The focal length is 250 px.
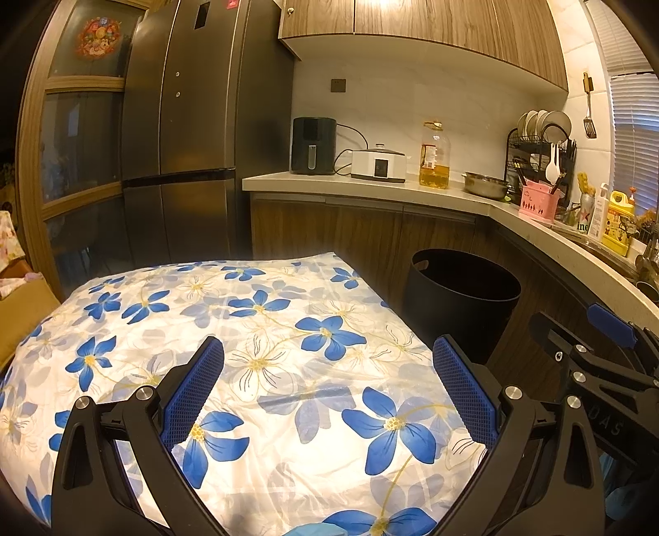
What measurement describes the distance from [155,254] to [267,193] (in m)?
0.662

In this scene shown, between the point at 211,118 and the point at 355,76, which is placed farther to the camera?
the point at 355,76

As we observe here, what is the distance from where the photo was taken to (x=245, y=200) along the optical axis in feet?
3.321

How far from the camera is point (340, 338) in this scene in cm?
35.6

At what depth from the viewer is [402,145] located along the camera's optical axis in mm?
1285

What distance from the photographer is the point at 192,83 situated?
69.4 centimetres

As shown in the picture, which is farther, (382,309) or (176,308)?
(382,309)

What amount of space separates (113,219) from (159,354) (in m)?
1.252

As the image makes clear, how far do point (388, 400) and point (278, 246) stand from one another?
896 millimetres

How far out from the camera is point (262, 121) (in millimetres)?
1007

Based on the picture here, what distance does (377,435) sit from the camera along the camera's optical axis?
216 mm

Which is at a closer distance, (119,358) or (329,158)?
(119,358)

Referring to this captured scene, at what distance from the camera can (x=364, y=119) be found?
126.6 cm

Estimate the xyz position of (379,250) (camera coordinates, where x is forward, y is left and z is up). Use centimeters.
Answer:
(98.8, -20.0, 7.5)

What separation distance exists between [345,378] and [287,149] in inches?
55.61

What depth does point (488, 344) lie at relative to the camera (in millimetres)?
365

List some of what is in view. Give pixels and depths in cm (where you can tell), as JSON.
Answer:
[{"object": "cardboard box", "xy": [25, 305]}, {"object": "blue flower cloth", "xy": [247, 330], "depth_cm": 34.9}]

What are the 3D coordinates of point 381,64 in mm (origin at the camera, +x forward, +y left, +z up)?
(1102, -309, 1196)
